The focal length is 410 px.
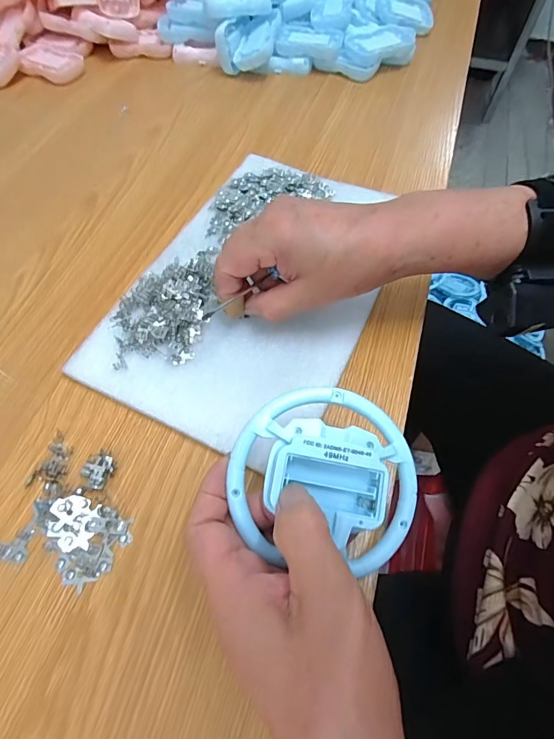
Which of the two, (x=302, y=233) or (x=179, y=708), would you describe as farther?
(x=302, y=233)

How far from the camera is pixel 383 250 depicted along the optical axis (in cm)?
26.1

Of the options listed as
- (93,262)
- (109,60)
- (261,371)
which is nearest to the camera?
(261,371)

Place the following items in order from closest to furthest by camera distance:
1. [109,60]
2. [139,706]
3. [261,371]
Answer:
[139,706] < [261,371] < [109,60]

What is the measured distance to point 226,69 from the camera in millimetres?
562

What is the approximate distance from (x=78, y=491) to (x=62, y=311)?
0.526 ft

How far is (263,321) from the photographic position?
1.022ft

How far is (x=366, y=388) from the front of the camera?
0.30m

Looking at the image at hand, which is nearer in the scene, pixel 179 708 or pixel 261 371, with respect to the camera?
pixel 179 708

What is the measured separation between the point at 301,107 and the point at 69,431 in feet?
1.62

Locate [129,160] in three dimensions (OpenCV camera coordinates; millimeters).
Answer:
(-163, -231, 456)

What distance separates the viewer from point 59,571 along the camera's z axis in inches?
9.40

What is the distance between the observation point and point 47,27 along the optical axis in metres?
0.57

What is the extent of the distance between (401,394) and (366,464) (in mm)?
102

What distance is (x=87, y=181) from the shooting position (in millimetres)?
438

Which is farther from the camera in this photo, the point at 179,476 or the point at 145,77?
the point at 145,77

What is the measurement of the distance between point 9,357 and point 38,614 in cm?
18.5

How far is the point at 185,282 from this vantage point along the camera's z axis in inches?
13.06

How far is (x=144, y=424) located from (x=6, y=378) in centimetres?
11.6

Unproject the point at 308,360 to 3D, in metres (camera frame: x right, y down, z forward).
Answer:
(0.023, -0.006, 0.306)

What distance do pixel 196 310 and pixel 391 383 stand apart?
0.518 feet

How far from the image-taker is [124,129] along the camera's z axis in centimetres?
48.8

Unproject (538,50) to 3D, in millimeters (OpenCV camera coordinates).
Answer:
(1295, -1580, 2049)
